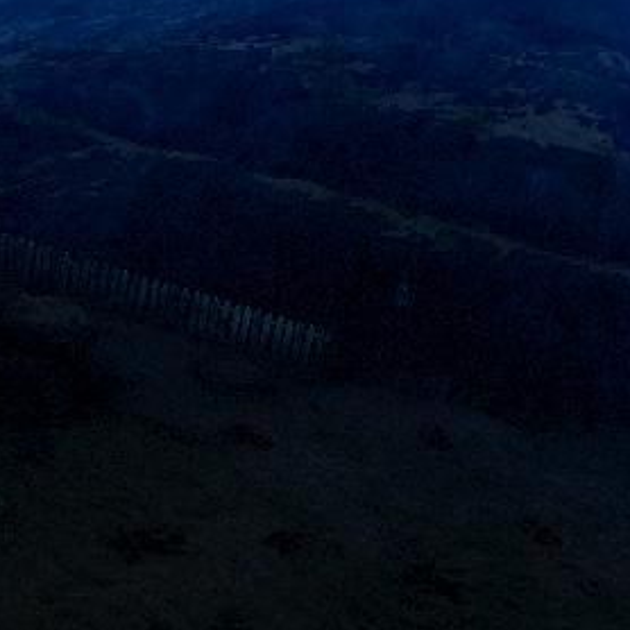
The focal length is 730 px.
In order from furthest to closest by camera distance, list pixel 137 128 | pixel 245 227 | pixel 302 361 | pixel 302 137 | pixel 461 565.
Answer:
pixel 137 128 → pixel 302 137 → pixel 245 227 → pixel 302 361 → pixel 461 565

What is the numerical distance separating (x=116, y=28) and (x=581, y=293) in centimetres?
3251

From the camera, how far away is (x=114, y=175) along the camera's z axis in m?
23.2

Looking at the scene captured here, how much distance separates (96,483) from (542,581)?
18.2 ft

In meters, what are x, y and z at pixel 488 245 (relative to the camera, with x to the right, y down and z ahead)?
(4.57, -1.73, 19.00)

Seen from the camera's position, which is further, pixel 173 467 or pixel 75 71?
pixel 75 71

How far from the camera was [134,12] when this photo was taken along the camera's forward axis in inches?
1902

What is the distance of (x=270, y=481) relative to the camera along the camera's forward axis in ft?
31.9

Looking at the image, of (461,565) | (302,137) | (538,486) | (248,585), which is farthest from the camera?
(302,137)

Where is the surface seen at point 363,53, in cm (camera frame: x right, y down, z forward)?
(232, -1139, 3412)

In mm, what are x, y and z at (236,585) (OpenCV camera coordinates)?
(-768, 2691, 6968)

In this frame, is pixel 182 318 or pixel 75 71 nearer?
pixel 182 318

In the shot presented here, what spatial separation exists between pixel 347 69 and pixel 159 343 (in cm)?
1916

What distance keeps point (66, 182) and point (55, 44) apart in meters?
20.5

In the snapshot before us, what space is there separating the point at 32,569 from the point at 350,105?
874 inches

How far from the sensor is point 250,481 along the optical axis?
31.6 feet

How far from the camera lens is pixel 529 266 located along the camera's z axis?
1859cm

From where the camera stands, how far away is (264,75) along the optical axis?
95.8ft

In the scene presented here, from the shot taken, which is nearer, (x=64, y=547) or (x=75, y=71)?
(x=64, y=547)

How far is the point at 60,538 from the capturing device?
23.7 ft

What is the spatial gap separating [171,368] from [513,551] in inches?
302

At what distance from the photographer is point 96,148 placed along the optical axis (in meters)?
26.8

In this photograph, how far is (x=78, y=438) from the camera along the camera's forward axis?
32.3 feet
